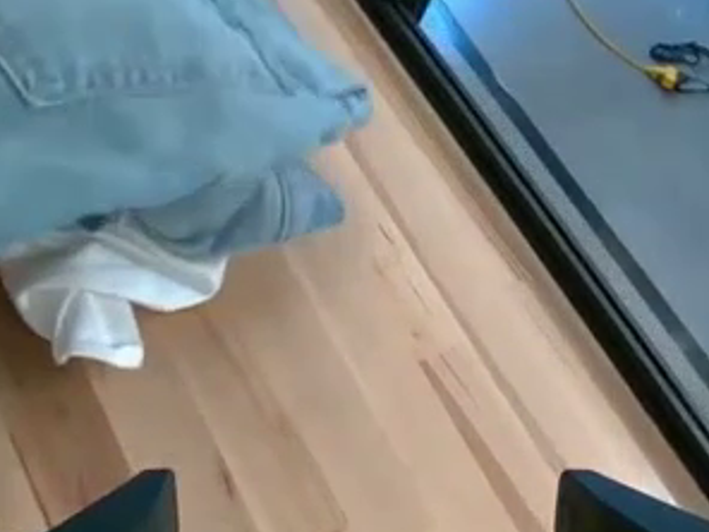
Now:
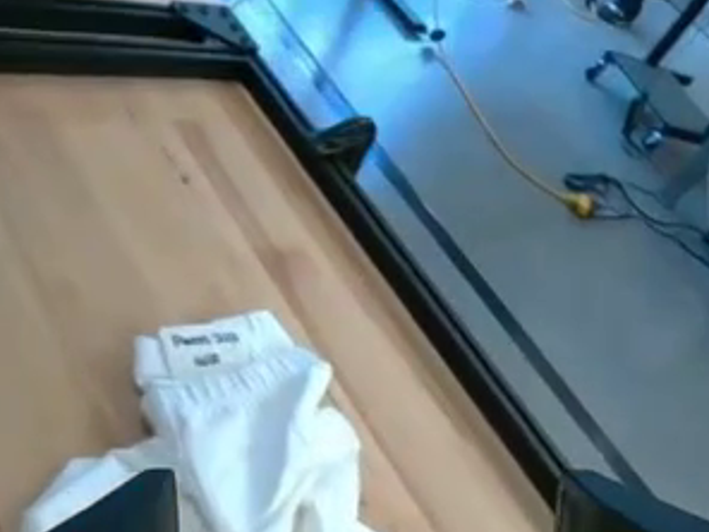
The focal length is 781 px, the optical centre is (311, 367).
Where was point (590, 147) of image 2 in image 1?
[682, 14]
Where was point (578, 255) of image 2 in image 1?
[661, 132]
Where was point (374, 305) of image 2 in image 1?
[433, 148]
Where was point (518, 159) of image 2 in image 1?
[602, 28]
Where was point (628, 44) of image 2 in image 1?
out of view
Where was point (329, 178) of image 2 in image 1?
[390, 22]
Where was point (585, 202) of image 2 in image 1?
[672, 74]
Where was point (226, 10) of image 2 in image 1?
out of view
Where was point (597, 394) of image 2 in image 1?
[673, 277]
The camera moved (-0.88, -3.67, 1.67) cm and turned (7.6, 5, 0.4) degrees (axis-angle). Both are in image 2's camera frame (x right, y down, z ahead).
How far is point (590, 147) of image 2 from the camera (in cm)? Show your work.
Same point in image 1: (682, 14)
Lens distortion: small
Corrected for the turn = (682, 14) rotated by (-7.6, -5, -0.4) degrees = (584, 140)
Shift in y = 140 - 147 = -7 px, too small to triangulate
Estimated depth: about 310.3 cm
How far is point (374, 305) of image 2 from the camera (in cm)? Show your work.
Same point in image 1: (433, 148)
Lens distortion: small
Corrected for the turn = (433, 148) rotated by (-7.6, -5, -0.4) degrees = (360, 257)
Shift in y = 257 - 305 = -48 px
Pixels from centre = 257 - 367 = -110 px
Depth = (focal length * move down - pixels from centre * move ahead) / shift = (781 * (-3.67) - (-110) * 1.67) / (-48) = (-2866.27 - (-183.7)) / (-48) = -2682.57 / (-48) = 55.9 cm
